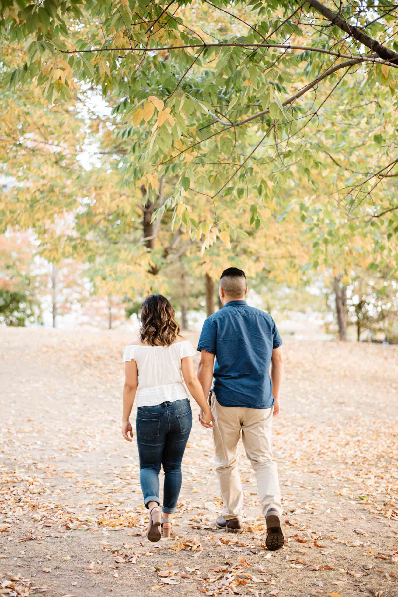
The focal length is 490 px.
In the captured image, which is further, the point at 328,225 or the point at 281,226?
the point at 281,226

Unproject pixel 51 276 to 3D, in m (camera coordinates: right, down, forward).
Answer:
(-7.80, -1.17, 25.77)

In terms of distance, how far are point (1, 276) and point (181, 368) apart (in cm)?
2162

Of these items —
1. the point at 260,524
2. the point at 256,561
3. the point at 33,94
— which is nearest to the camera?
the point at 256,561

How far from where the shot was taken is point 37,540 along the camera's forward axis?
3.81m

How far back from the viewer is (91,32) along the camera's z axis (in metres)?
5.57

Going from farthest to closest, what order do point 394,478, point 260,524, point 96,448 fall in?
point 96,448 > point 394,478 > point 260,524

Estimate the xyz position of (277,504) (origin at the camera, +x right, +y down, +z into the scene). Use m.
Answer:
(0.59, 1.54, 3.66)

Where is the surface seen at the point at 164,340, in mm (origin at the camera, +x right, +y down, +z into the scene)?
(-266, 322, 3723)

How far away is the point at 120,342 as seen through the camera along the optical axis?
16031 millimetres

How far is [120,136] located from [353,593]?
650 centimetres

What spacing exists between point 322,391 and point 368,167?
239 inches

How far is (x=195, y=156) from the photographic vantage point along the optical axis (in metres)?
5.26

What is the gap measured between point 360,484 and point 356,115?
17.2 ft

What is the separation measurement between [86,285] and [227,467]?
2362 centimetres

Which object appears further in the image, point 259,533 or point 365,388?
point 365,388

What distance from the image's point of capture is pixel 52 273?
2595cm

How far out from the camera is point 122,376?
11.7 meters

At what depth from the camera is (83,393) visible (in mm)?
10211

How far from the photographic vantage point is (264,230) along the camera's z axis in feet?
41.0

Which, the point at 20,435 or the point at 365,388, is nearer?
the point at 20,435

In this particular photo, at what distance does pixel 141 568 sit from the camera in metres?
3.40

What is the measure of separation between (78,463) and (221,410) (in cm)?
303
